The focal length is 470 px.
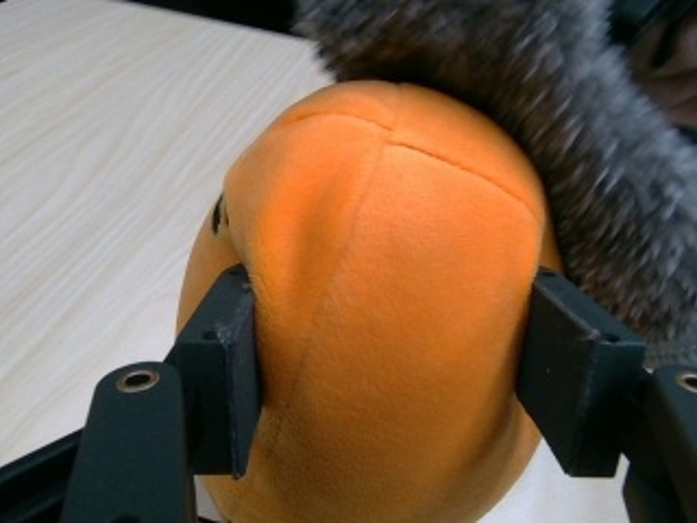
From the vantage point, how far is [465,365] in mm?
82

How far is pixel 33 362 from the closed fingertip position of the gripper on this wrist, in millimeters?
181

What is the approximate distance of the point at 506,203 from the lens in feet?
0.272

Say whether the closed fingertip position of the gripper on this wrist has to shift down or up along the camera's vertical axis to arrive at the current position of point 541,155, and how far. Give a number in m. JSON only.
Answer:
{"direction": "up", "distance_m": 0.031}

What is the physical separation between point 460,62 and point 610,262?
0.059 metres

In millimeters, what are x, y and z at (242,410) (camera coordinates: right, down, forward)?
(-17, 24, 75)

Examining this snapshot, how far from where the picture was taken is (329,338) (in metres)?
0.080

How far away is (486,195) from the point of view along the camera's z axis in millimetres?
82

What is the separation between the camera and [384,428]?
82 millimetres

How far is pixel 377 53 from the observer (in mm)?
98

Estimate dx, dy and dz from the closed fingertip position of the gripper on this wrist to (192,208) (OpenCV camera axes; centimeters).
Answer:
(-10.3, -4.0, 17.4)

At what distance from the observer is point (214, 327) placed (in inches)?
2.82

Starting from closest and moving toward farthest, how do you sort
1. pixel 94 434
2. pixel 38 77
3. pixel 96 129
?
pixel 94 434, pixel 96 129, pixel 38 77

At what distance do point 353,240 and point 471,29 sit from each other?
0.188 feet

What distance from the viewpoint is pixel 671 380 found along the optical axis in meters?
0.067

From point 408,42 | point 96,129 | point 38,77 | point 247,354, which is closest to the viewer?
point 247,354

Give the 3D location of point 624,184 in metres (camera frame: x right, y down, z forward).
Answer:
(0.061, -0.017, 0.105)

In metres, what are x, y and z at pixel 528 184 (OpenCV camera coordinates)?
(0.033, -0.014, 0.087)

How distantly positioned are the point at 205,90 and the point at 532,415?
0.373 m

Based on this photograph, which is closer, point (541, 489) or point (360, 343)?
point (360, 343)

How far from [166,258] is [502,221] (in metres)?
0.216

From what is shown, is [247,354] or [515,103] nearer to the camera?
[247,354]

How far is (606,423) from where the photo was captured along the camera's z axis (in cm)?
7.3

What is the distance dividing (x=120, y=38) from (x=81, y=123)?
5.88 inches

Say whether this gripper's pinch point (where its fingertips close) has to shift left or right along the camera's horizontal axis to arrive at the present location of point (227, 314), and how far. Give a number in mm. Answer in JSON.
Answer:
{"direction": "left", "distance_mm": 28}

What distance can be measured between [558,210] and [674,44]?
2.99 inches
